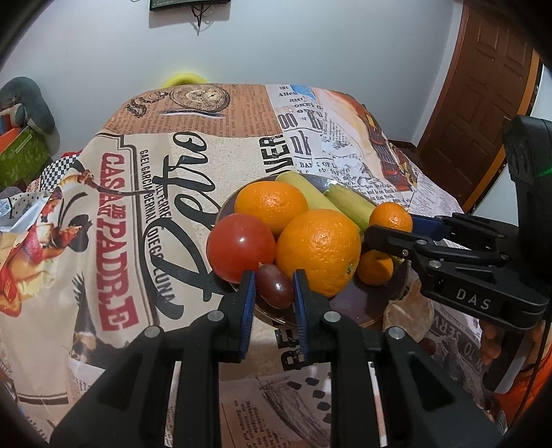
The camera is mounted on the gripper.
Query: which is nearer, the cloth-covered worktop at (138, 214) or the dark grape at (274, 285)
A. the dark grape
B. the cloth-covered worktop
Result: A.
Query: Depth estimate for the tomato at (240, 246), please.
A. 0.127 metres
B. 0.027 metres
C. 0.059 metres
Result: A.
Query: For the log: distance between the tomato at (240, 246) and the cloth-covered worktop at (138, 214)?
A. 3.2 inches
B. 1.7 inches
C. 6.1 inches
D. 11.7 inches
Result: C.
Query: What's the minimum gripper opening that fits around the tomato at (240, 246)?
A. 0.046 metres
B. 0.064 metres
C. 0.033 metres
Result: A.
